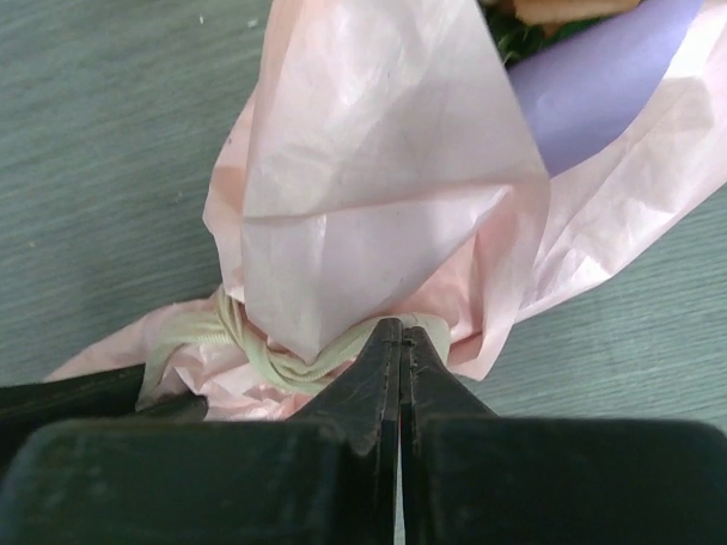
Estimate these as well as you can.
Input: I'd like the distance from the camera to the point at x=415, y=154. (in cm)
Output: The distance between the lens and the point at x=415, y=154 is 11.6 centimetres.
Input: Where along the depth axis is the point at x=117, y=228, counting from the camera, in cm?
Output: The point at x=117, y=228 sits 23.1 centimetres from the camera.
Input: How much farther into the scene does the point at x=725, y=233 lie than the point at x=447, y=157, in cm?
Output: The depth of the point at x=725, y=233 minus the depth of the point at x=447, y=157 comes out to 6.1 centimetres.
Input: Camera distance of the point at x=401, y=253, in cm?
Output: In this image, the depth of the point at x=401, y=253 is roughly 14.1 centimetres.
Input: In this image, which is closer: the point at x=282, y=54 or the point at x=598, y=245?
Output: Measured from the camera, the closer of the point at x=282, y=54 and the point at x=598, y=245 is the point at x=282, y=54.
